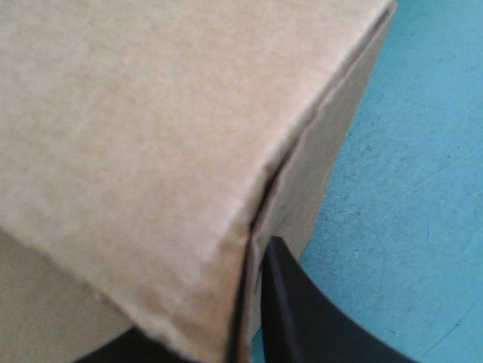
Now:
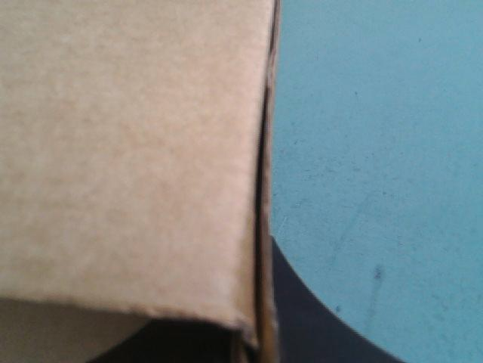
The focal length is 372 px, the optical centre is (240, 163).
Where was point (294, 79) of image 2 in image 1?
out of view
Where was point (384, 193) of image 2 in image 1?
out of view
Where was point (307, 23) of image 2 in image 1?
out of view
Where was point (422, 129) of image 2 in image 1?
out of view
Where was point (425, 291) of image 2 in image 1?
out of view
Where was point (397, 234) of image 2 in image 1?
out of view
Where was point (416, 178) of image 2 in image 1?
out of view
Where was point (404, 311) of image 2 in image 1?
out of view
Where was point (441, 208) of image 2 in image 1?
out of view
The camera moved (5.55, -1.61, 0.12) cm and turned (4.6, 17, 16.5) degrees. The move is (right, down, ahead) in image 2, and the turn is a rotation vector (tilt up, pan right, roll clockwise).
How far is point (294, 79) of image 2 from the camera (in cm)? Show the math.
Same point in image 1: out of view, so can't triangulate
Estimated depth ≈ 31.8 cm
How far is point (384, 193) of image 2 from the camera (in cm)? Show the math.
Same point in image 1: out of view, so can't triangulate
Estimated depth ≈ 28.1 cm
